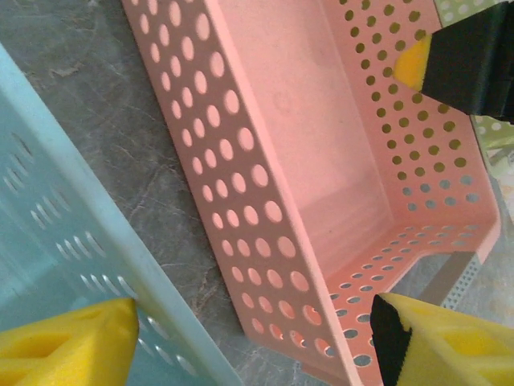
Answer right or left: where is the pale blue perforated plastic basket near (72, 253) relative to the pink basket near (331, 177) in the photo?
left
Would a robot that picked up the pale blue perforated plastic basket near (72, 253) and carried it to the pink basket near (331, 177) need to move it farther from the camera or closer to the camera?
farther
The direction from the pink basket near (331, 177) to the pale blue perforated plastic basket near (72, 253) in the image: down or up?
down
